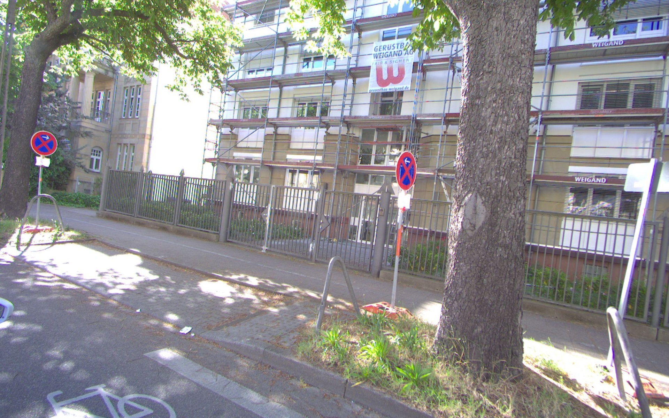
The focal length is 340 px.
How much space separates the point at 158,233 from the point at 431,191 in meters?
10.2

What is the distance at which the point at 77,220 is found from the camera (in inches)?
505

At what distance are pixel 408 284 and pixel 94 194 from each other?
2315 centimetres

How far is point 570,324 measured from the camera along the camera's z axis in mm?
6259

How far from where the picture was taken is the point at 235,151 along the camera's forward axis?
19167 mm

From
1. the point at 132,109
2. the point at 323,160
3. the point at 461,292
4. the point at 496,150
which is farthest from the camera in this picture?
the point at 132,109

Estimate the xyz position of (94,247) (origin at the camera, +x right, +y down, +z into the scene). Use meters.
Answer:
(-5.96, 0.70, 8.49)

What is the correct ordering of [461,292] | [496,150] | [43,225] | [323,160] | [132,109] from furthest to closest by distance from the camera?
[132,109] → [323,160] → [43,225] → [461,292] → [496,150]

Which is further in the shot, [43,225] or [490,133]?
[43,225]

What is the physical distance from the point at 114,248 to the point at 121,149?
19883 mm

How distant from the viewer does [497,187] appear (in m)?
3.17

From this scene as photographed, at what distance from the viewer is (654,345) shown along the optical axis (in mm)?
5570

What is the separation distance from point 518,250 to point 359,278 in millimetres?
5204

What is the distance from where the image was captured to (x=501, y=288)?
124 inches

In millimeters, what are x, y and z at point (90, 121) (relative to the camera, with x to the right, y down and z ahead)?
(-17522, -6647, 24567)

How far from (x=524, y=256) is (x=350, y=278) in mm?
5055

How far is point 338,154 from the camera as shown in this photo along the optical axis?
1463 centimetres

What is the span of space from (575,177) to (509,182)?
9.47m

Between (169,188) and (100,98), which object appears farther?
(100,98)

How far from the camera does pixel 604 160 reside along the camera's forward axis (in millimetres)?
11139

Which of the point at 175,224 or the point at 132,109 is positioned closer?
the point at 175,224

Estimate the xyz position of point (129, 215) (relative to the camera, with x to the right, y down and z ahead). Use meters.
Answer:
(-8.29, -0.13, 13.82)

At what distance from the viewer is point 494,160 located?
3.16 m
